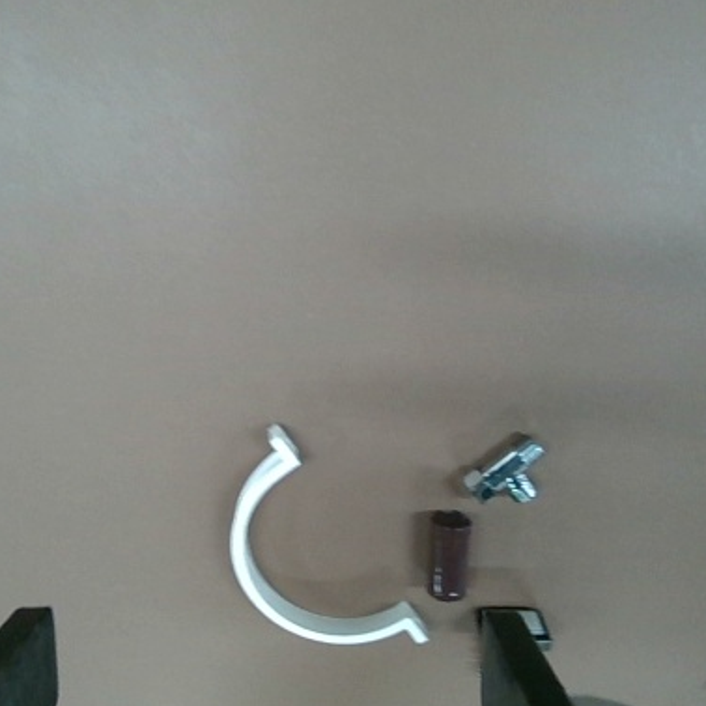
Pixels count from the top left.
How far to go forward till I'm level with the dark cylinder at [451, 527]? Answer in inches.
14.0 inches in the pointing direction.
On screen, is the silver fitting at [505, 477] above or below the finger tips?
The silver fitting at [505, 477] appears above the finger tips in the image.
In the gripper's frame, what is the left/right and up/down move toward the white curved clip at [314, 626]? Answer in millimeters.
Aligning the claw with the white curved clip at [314, 626] in gripper coordinates takes 10 millimeters right and 162 millimeters down.
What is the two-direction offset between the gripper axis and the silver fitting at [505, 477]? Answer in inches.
The alignment correction needed for the silver fitting at [505, 477] in the tool frame is 5.7 inches right and 1.6 inches down.
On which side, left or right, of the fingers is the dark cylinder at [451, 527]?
My answer: right.
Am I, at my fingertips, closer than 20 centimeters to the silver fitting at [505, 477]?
No.
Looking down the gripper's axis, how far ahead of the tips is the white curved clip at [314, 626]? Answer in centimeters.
It's 37.6 centimeters.
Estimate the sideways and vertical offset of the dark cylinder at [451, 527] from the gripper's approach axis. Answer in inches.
The alignment correction needed for the dark cylinder at [451, 527] in the end effector's frame is 4.3 inches right and 3.1 inches down.
